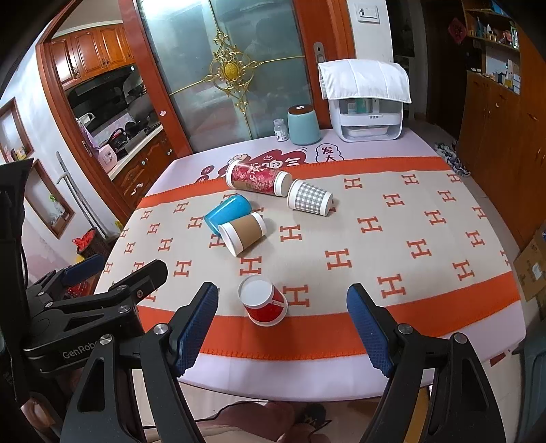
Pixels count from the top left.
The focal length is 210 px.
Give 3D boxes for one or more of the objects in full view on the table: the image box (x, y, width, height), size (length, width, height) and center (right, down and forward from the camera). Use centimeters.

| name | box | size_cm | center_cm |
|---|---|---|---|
| red paper cup | [238, 275, 50, 51] | [6.1, 5.7, 7.5] | [-1.1, 12.7, 30.8] |
| brown paper cup | [218, 213, 49, 44] | [8.8, 5.6, 7.1] | [-5.7, 2.5, 42.4] |
| checkered paper cup | [288, 180, 45, 36] | [8.6, 4.7, 6.6] | [8.1, -4.1, 44.7] |

